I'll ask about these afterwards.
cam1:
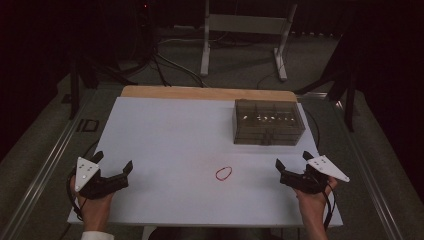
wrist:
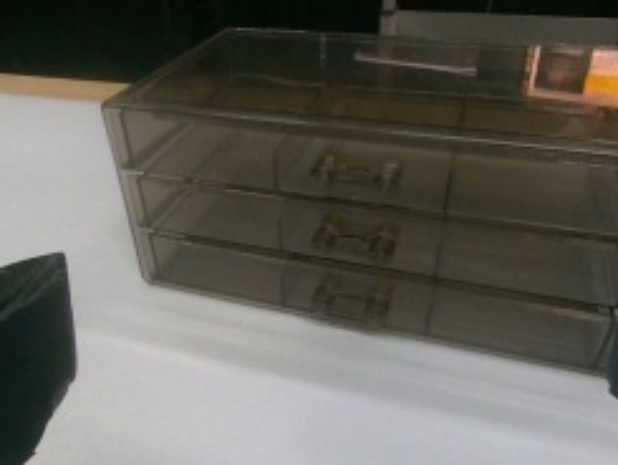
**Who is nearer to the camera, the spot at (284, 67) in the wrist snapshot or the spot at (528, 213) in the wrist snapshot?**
spot at (528, 213) in the wrist snapshot

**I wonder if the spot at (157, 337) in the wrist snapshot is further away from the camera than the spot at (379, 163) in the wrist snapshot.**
Yep.

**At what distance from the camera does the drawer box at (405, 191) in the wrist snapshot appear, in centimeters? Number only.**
22.2

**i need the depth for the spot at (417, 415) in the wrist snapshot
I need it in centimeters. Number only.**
22.7

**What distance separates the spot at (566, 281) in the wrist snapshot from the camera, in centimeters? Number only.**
22.3

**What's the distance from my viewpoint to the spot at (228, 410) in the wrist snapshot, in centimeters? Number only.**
23.1

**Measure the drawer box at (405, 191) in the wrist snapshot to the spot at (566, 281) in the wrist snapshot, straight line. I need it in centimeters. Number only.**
7.4

